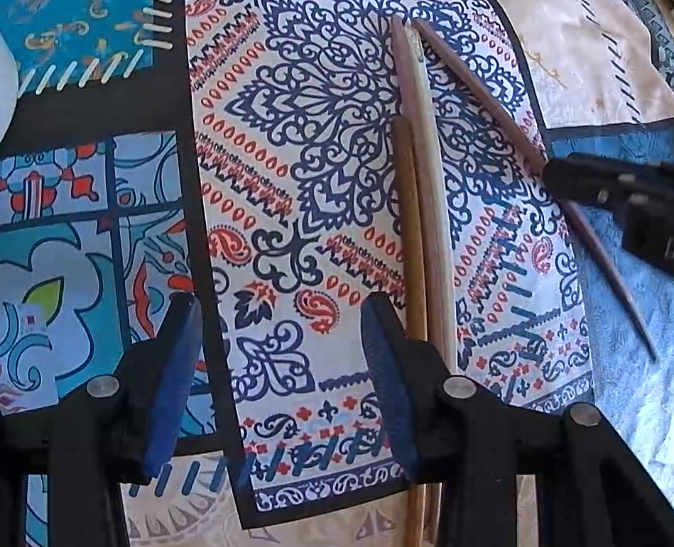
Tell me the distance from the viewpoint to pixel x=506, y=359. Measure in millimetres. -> 176 mm
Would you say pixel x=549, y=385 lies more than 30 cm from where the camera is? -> Nope
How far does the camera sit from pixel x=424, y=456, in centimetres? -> 7.4 cm
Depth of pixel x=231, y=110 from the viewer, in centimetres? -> 15.8 cm
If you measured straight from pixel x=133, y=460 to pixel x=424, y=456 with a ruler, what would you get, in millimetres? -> 51 mm
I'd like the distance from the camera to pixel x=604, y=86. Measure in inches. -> 8.6 in
